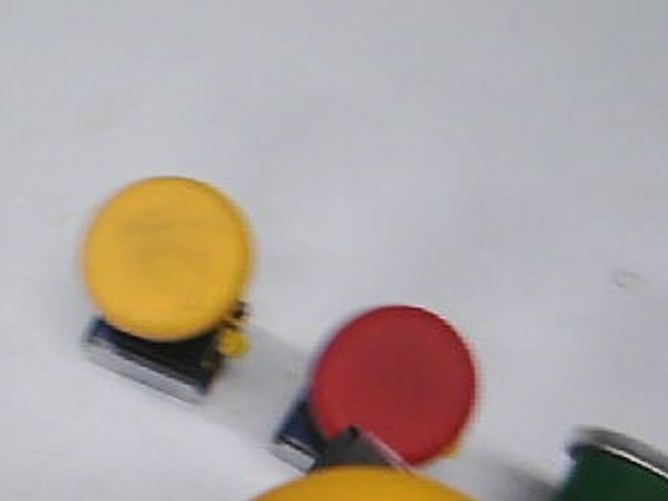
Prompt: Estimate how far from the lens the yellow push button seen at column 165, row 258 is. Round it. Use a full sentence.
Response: The yellow push button seen at column 165, row 258 has a depth from the camera of 9 inches.

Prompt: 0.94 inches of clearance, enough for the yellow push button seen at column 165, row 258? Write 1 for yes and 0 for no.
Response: 0

